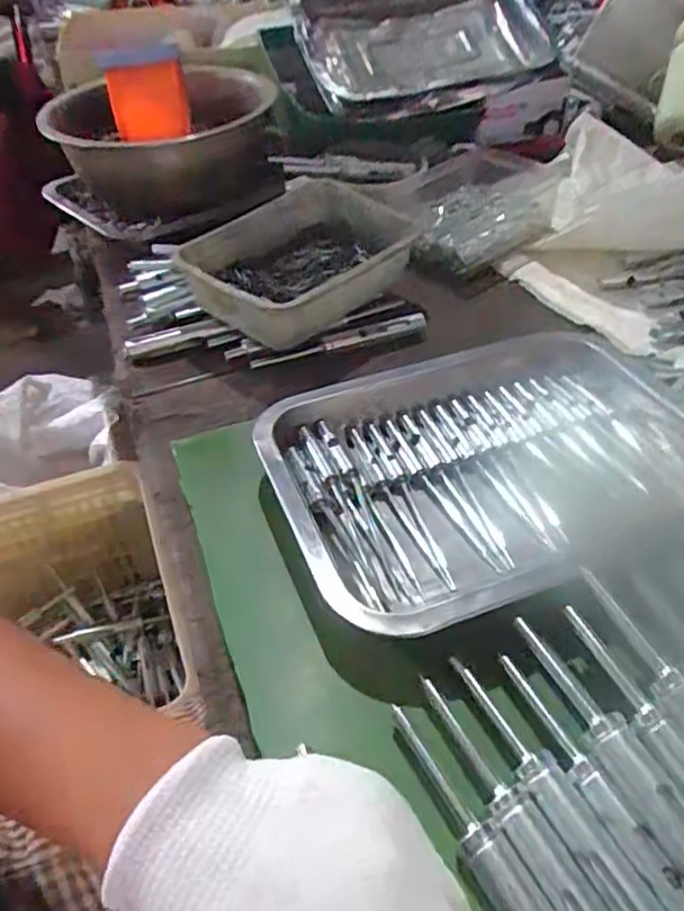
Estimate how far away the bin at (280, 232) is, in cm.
55.5
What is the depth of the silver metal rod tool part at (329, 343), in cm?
52.9
